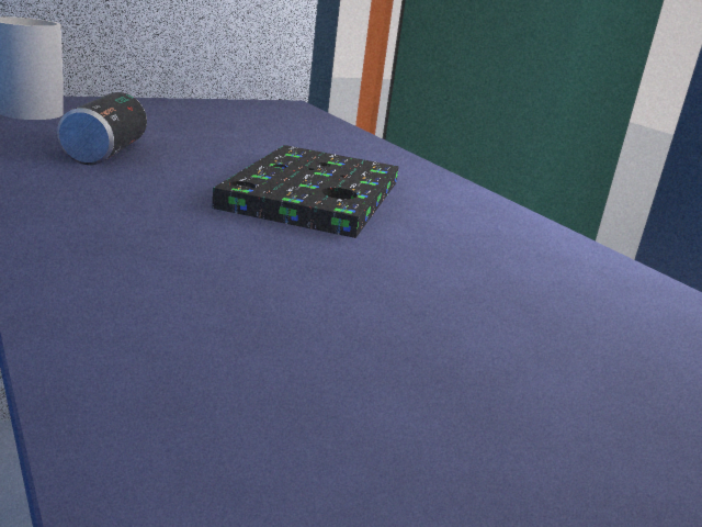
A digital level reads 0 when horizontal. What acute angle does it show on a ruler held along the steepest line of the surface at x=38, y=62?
89 deg.
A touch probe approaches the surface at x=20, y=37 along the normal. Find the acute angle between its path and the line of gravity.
90 deg.
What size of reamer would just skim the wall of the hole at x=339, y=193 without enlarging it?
4 centimeters.
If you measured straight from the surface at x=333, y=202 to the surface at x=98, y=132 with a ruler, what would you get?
29 centimeters.
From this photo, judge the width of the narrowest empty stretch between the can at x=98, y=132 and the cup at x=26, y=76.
12 centimeters.
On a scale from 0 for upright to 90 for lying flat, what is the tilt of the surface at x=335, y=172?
90 deg.
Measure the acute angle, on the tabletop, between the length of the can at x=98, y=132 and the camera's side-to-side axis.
87 deg.
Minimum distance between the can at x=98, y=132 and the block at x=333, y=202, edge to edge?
15 centimeters.
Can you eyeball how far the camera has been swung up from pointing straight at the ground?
67 deg.
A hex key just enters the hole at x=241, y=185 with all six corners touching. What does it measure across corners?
3 centimeters.
